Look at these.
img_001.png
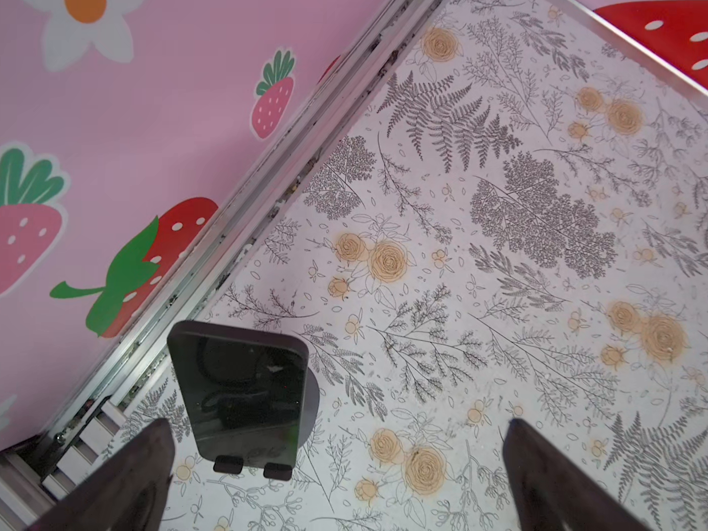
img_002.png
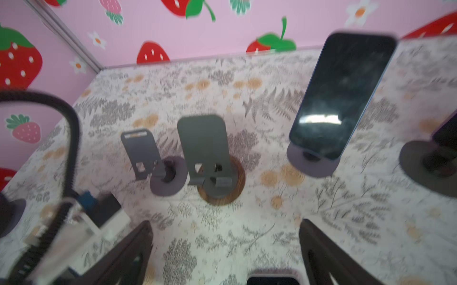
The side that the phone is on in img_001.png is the left.
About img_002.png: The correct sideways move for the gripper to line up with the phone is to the right.
